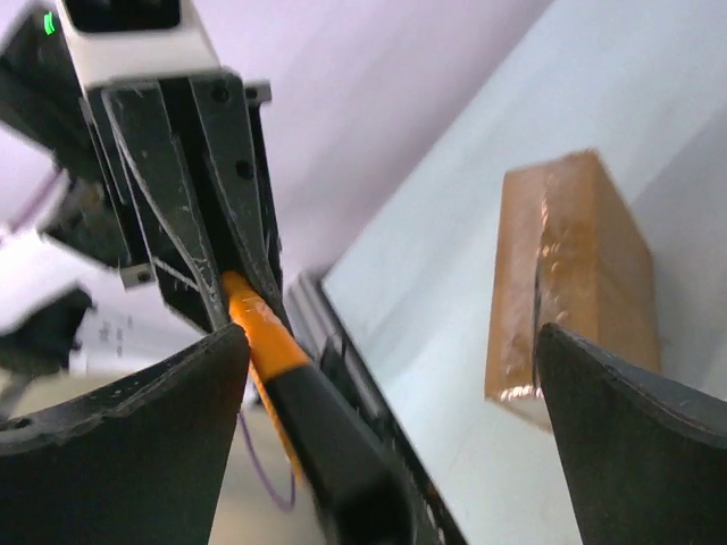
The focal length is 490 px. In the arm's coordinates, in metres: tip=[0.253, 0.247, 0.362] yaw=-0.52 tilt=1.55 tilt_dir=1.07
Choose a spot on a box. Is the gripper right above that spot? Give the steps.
Box: at (573, 260)
Going straight down, the gripper lands at: (711, 515)
Error right in the picture ≈ 0.004 m
Error up in the picture ≈ 0.137 m
Picture right, in the arm's axes = (cos(yaw), sin(yaw)) = (cos(-0.52), sin(-0.52)) = (0.868, -0.497)
Picture up, in the arm's axes = (-sin(yaw), cos(yaw)) = (0.497, 0.868)
Move = error right × picture right + error up × picture up = 0.004 × (0.868, -0.497) + 0.137 × (0.497, 0.868) = (0.072, 0.117) m
New position = tip + move = (0.253, 0.247) + (0.072, 0.117) = (0.325, 0.364) m
Distance to move = √(0.072² + 0.117²) = 0.137 m
Lined up (within 0.02 m)? 0.137 ≥ 0.02, so no
